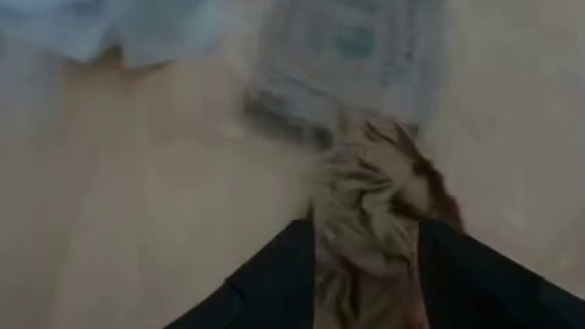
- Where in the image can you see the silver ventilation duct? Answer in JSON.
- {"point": null}
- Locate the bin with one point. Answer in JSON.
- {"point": null}
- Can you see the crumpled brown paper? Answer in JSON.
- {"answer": true}
